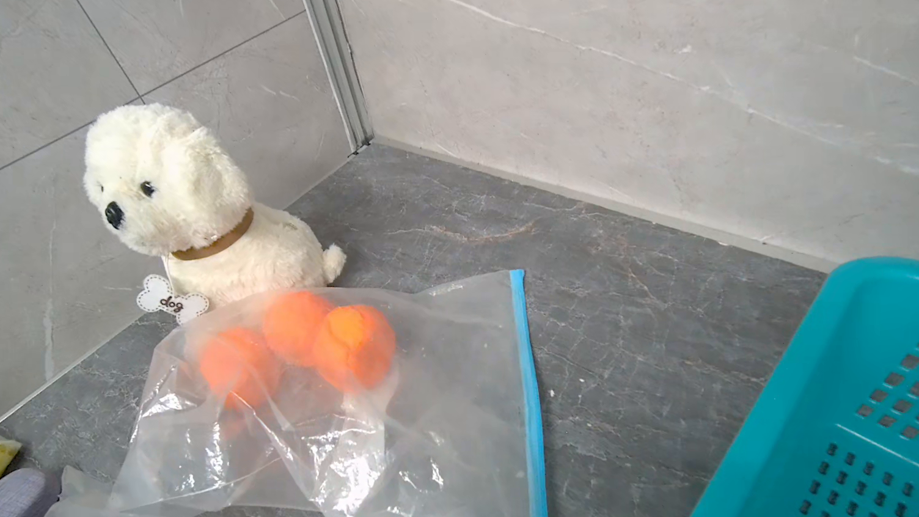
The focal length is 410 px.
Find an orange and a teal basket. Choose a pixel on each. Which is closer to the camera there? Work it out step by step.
Orange: at (355, 338), depth ~ 33.3 cm
Teal basket: at (869, 506), depth ~ 24.4 cm
Depths: 24.4 < 33.3
Closer to the camera: teal basket
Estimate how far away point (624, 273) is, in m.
0.40
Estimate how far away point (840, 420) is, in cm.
27.1
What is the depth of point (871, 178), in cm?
31.7
